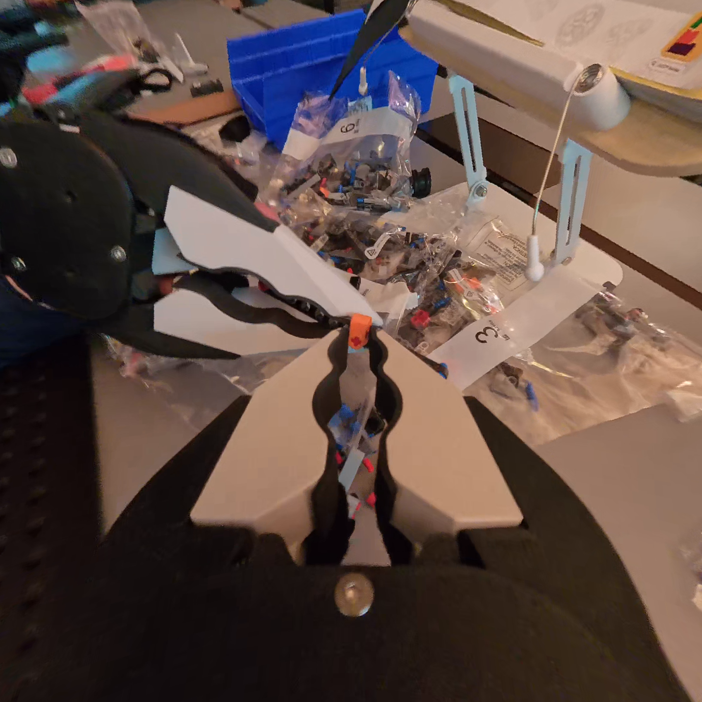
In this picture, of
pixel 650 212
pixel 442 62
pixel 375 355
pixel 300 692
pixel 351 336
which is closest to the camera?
pixel 300 692

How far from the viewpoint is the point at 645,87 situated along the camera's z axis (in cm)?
15.0

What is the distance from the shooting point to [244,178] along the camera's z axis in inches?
5.98

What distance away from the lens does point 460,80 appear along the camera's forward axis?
30.0 centimetres

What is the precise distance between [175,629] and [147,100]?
2.824 ft

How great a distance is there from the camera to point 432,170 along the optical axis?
1.544ft

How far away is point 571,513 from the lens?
63mm

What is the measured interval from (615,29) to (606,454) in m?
0.238

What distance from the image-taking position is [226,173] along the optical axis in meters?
0.138

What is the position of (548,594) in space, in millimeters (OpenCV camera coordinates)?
(32, 39, 51)

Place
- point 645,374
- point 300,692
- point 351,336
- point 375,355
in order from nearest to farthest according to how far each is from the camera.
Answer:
point 300,692
point 375,355
point 351,336
point 645,374

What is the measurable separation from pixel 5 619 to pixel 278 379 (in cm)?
24.2

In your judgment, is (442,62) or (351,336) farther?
(442,62)

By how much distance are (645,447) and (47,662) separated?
381 millimetres

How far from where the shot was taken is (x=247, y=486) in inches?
2.70

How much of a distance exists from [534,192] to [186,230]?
1.413 ft

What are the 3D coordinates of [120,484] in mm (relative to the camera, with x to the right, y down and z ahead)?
(-172, 101, 249)

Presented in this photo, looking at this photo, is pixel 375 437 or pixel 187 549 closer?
pixel 187 549

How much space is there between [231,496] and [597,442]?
26.0 cm

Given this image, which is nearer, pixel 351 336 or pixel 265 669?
pixel 265 669

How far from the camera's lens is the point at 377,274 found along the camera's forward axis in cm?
30.3

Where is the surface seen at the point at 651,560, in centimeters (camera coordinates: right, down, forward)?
(17.7, 12.3, 18.7)

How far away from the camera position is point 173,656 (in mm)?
42
